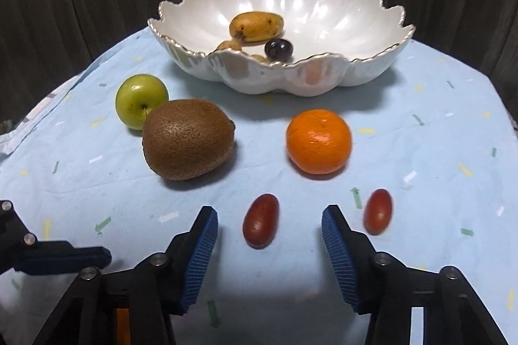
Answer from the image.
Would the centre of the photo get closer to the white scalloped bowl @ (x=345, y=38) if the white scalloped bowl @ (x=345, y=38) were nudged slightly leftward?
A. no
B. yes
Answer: B
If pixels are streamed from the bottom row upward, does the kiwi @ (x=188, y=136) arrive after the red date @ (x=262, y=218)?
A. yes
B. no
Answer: A
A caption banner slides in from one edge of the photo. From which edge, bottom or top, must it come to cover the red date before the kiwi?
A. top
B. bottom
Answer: B
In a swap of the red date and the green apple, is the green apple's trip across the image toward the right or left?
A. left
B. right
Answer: B
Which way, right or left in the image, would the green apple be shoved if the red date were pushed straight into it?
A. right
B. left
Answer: B
